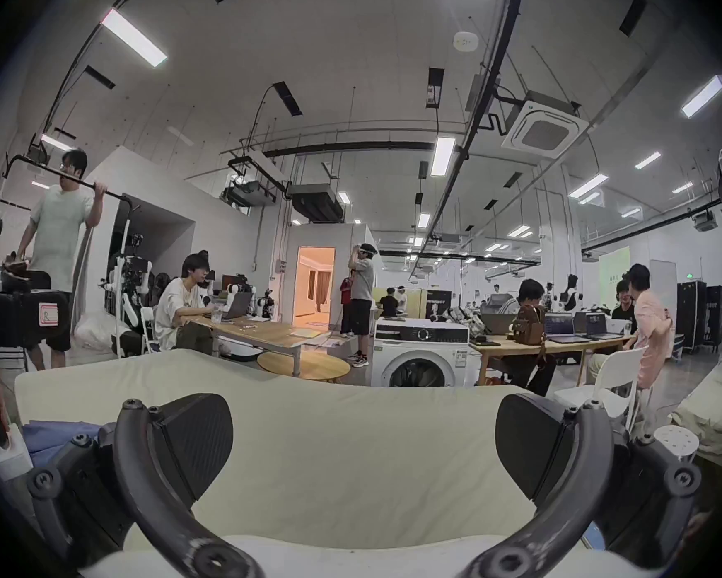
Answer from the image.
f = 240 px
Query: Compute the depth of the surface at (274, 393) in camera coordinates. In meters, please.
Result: 0.882m
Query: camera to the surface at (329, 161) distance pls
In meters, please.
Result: 6.621m
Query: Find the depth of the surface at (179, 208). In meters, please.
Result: 3.697m
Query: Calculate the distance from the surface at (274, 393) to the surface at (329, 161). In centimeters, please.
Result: 726.4cm
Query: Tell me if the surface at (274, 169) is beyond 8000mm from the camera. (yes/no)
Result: no
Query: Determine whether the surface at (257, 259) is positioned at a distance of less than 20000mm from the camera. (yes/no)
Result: yes
